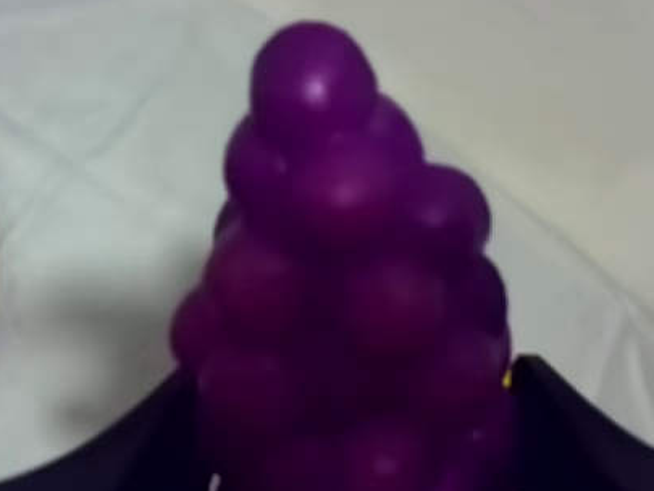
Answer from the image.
Operator: If I'm looking through this camera, how far away is pixel column 546, row 28? Give it in centimetres. Answer in JSON.
Robot: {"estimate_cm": 40.8}
Operator: what is distance of pixel column 260, row 354 to the camera
Give it in centimetres. Answer in JSON.
Robot: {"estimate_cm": 10.1}
Operator: In this picture, how far from the camera is pixel column 485, row 102? Give it in centimetres. Answer in JSON.
Robot: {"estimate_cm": 48.2}
Operator: From where this photo was taken, how far away is pixel column 524, row 97? Give it in centimetres. Answer in JSON.
Robot: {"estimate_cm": 46.1}
Operator: I'd like to know which is nearer the camera: pixel column 565, row 204 or pixel column 178, row 207. Answer in JSON.
Robot: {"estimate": "pixel column 178, row 207"}
